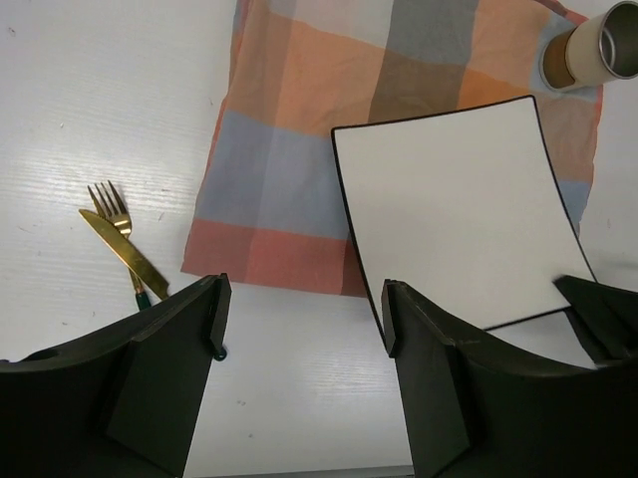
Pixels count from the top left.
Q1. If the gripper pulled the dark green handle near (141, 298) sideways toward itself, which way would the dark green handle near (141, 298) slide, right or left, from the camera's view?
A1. right

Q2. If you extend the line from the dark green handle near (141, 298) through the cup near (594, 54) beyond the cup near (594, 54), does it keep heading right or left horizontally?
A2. right

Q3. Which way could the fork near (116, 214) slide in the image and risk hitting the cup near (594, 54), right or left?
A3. right

